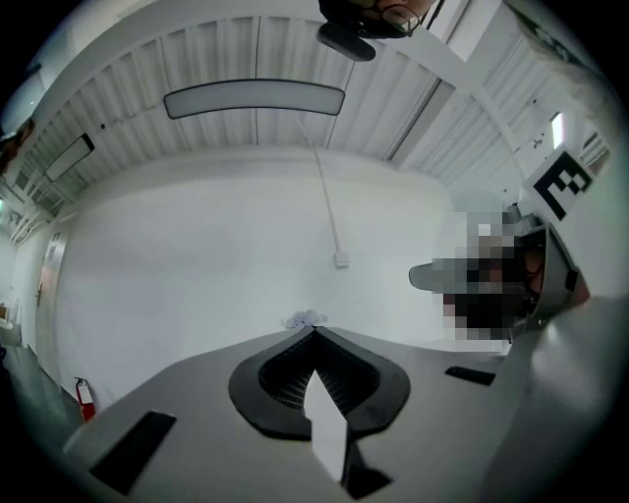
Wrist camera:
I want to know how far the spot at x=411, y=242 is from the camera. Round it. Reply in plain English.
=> Roughly 1.1 m from the viewpoint.
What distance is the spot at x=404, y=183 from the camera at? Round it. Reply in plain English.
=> About 1.4 m.
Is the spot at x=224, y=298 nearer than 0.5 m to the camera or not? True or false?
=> False.
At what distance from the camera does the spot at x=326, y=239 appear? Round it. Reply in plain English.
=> I'd estimate 0.9 m.
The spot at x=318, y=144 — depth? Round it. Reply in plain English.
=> It's about 1.3 m away.
